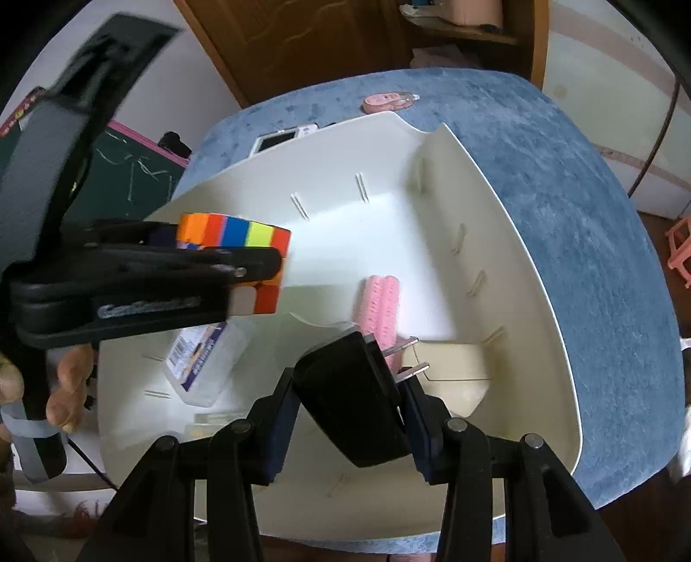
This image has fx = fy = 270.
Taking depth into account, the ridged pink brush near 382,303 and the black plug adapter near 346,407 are 3.7in apart.
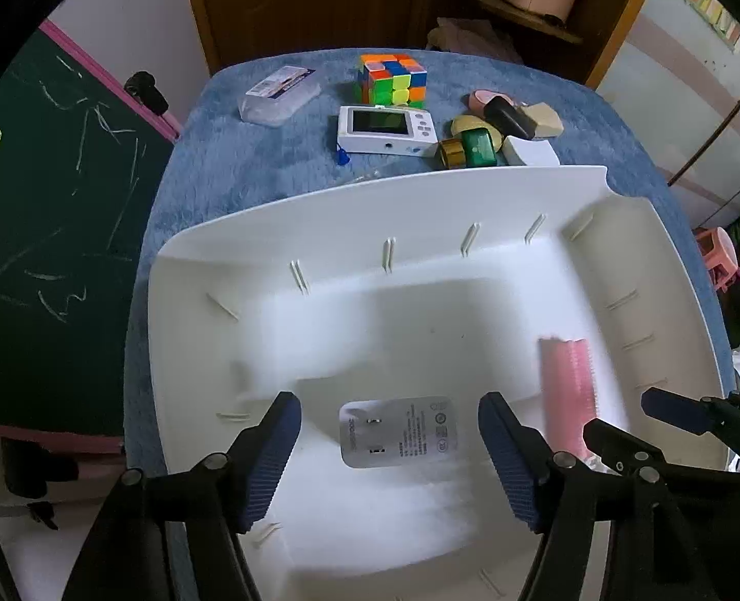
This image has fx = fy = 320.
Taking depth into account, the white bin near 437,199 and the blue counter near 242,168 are 7.6in apart.
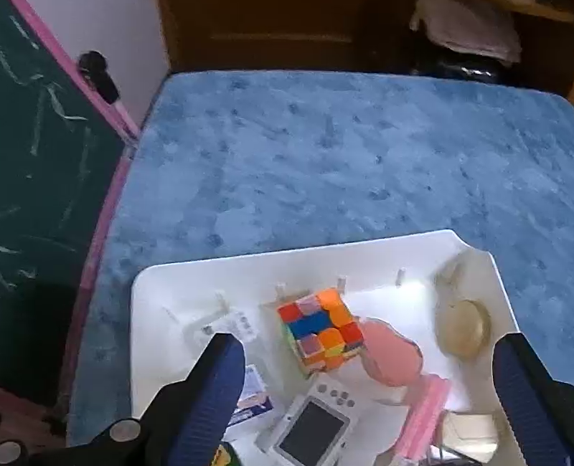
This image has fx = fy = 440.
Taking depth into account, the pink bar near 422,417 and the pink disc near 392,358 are 2.5in apart.
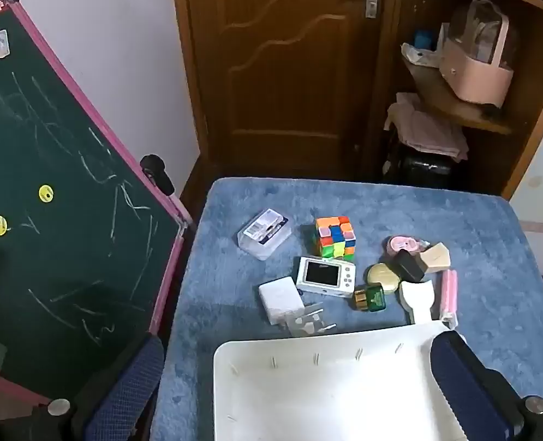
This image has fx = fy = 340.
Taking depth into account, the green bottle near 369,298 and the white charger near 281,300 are 5.1in apart.
